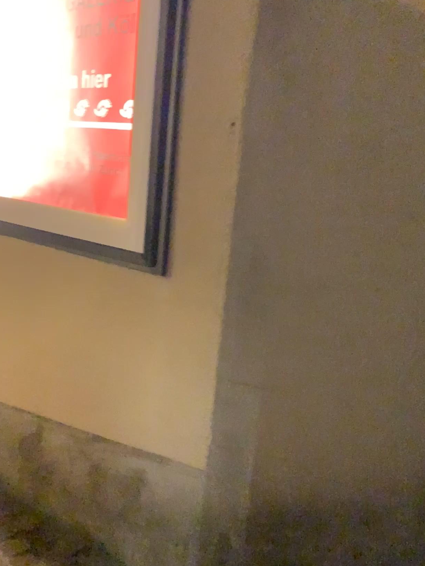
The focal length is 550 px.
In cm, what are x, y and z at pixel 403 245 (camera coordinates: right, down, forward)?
(53, -10, 152)

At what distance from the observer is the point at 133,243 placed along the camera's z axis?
61.3 inches

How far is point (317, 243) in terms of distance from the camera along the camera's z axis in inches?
54.5

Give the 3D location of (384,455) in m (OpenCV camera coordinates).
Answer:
(0.53, 0.53, 1.68)

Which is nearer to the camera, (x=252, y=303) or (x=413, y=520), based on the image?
(x=252, y=303)

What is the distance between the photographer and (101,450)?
1.81 m

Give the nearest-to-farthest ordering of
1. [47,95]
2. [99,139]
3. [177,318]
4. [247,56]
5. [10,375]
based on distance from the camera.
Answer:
[247,56]
[177,318]
[99,139]
[47,95]
[10,375]

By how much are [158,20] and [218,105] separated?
29 centimetres

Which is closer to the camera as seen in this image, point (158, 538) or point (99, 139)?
point (158, 538)

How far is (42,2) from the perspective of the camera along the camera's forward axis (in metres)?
1.99

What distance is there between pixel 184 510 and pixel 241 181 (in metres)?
0.94

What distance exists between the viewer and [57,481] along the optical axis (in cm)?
200

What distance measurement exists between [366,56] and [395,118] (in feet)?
0.59

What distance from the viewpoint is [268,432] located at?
1.44 meters

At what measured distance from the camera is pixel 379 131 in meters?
1.40

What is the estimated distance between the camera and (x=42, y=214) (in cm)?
185

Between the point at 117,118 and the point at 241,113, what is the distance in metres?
0.56

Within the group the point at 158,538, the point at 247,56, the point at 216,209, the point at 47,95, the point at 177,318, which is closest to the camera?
the point at 247,56

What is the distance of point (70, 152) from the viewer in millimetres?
1914

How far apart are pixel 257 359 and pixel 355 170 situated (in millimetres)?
541

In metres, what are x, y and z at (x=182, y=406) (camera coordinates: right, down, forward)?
(-0.08, 0.35, 1.54)

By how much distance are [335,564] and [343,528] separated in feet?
0.43
